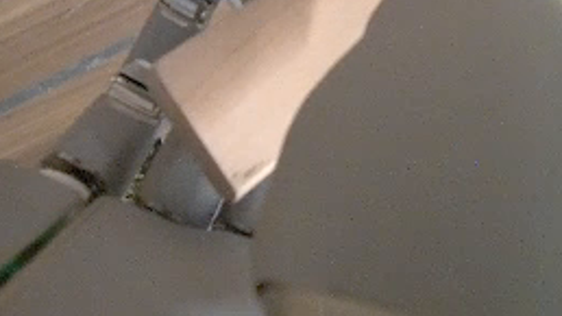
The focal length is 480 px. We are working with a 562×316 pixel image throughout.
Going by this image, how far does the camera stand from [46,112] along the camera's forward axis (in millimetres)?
383

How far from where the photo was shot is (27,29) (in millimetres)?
267

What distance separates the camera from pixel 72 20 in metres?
0.277

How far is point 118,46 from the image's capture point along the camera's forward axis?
1.083 ft

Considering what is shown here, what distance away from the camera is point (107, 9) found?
11.08 inches

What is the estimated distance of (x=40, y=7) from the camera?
0.829 ft
